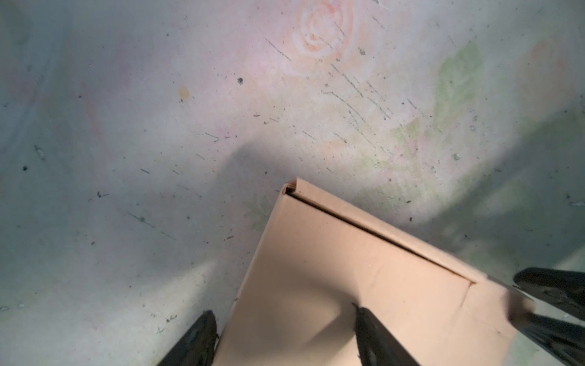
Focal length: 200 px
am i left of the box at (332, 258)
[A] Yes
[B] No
A
